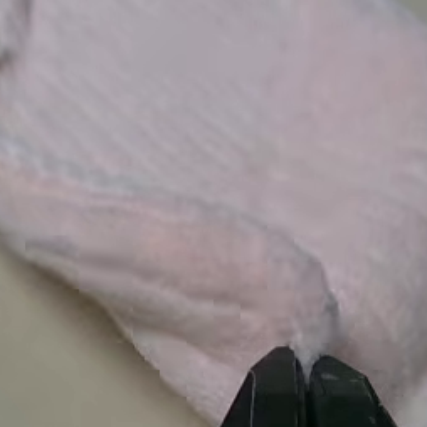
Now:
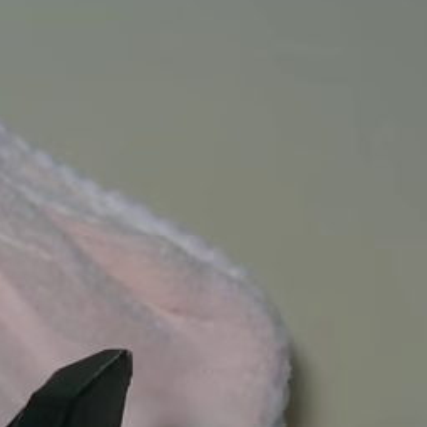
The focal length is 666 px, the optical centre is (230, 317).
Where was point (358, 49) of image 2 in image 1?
out of view
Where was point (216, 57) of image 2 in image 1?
out of view
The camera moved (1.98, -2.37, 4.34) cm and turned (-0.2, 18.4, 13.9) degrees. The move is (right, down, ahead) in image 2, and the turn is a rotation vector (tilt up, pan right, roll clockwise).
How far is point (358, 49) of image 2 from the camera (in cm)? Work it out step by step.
Match in image 1: out of view, so can't triangulate
Estimated depth ≈ 26.9 cm
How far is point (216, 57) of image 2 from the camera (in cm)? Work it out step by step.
Match in image 1: out of view, so can't triangulate
Estimated depth ≈ 25.7 cm
